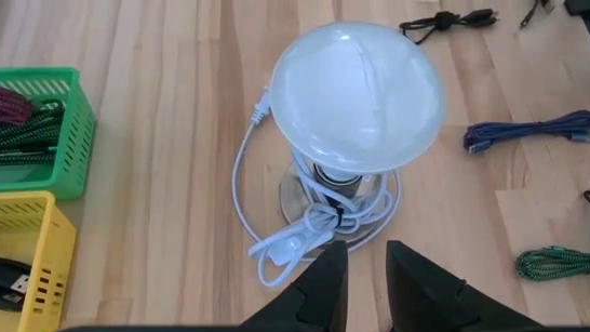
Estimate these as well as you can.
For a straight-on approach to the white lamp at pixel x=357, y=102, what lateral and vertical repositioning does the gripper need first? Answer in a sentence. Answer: To center the white lamp on the tool axis, the gripper moves 0.0 cm to the left and 4.1 cm up.
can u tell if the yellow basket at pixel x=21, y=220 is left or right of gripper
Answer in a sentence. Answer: Relative to the gripper, the yellow basket at pixel x=21, y=220 is on the left.
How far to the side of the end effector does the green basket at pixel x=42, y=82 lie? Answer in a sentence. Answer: With respect to the gripper tips, the lateral displacement of the green basket at pixel x=42, y=82 is 27.0 cm to the left.
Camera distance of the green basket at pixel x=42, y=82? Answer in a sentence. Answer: From the viewpoint of this photo, the green basket at pixel x=42, y=82 is 30.4 cm away.
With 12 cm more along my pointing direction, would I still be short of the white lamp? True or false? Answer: false
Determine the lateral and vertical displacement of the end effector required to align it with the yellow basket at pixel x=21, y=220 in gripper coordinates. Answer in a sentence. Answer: It's 26.6 cm to the left and 5.7 cm down in the gripper's frame.
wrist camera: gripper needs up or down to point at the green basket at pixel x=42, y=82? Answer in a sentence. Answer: From the wrist cam's viewpoint, getting the tool on the green basket at pixel x=42, y=82 means going up.
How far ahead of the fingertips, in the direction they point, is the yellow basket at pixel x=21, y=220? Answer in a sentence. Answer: The approach depth from the fingertips to the yellow basket at pixel x=21, y=220 is about 16.0 cm.
